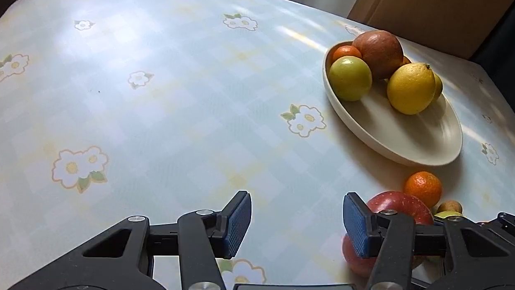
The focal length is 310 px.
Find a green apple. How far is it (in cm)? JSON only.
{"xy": [350, 77], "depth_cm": 31.0}
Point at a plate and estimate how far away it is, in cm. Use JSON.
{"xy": [429, 137], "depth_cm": 35.5}
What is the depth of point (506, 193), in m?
0.355
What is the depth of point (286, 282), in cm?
19.2
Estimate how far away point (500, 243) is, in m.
0.071
